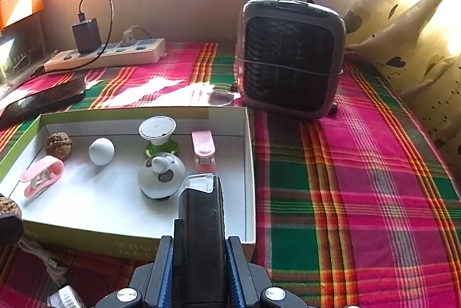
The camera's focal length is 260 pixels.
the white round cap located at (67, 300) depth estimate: 13.4 centimeters.
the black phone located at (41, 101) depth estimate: 34.7 centimeters.
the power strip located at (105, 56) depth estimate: 42.9 centimeters.
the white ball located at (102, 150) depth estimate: 23.6 centimeters.
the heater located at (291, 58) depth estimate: 23.8 centimeters.
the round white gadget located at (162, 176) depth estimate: 20.9 centimeters.
